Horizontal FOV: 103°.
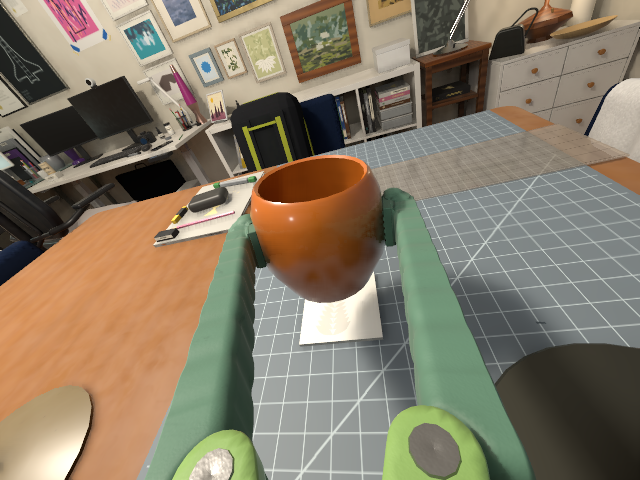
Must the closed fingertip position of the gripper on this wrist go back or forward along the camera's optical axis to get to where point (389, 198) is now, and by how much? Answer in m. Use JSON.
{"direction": "back", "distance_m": 0.026}

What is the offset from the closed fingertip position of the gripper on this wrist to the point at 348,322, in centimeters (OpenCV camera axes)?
(3.2, 11.2, 6.4)

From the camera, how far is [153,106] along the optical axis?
2.184 m

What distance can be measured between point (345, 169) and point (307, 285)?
0.110 meters

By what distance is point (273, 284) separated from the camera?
15.26 inches

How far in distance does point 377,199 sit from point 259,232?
0.089m

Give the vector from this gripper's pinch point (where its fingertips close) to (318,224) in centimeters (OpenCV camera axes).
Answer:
(-0.2, 0.5, -7.1)

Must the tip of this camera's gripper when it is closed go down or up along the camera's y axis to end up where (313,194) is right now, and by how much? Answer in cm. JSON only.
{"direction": "up", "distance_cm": 3.1}

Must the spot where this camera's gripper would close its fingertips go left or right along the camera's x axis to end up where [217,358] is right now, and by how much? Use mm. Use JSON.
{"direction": "left", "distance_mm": 36}

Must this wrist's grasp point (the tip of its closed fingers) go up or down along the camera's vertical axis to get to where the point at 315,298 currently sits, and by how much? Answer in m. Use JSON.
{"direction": "down", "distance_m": 0.064}

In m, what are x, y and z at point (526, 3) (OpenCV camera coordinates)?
(1.333, -1.527, 1.643)

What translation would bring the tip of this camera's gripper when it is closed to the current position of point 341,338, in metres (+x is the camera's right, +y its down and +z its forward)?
(0.023, 0.125, 0.051)

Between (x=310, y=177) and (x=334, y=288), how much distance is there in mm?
112

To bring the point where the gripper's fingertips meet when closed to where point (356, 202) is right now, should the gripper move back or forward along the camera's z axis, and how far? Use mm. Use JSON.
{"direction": "back", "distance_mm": 66}

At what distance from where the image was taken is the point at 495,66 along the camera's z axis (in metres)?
1.524

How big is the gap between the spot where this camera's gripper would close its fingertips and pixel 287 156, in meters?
0.900

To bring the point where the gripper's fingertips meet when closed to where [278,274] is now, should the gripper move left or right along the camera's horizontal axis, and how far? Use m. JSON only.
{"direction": "left", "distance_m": 0.034}

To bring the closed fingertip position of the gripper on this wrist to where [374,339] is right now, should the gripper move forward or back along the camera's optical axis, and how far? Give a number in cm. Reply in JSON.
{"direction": "forward", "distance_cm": 4.3}

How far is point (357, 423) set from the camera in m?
0.224

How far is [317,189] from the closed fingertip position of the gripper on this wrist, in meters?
0.041
